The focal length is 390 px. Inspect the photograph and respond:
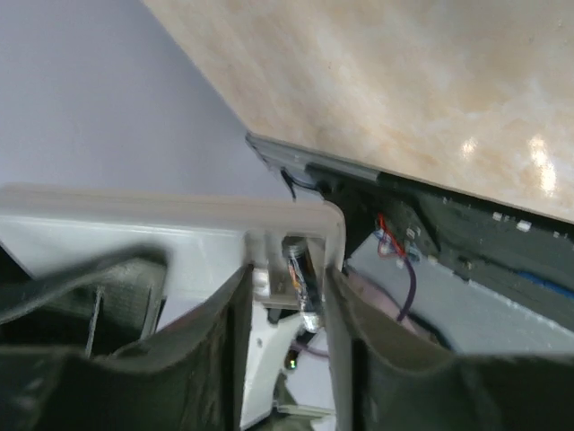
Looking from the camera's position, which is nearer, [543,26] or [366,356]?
[366,356]

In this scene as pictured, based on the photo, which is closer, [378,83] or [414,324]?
[378,83]

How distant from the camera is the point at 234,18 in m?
0.327

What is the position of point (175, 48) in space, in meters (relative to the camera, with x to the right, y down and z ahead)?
(-0.165, -0.248, 0.580)

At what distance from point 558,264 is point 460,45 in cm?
15.4

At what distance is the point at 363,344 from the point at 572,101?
0.137m

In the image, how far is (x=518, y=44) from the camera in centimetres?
14.5

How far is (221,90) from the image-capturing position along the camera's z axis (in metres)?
0.545

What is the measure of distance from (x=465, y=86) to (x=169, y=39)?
1.663 feet

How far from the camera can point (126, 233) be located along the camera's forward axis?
13.8 cm

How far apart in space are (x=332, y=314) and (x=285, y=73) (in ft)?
0.866

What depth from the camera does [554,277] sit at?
0.813 ft

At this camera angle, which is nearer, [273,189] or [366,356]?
[366,356]

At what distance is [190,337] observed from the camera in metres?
0.081

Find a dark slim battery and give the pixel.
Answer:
(299, 269)

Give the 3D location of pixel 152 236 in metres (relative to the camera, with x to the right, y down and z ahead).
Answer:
(-0.048, 0.008, 0.139)

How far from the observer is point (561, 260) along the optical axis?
0.227 meters

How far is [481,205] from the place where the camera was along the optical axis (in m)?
0.254
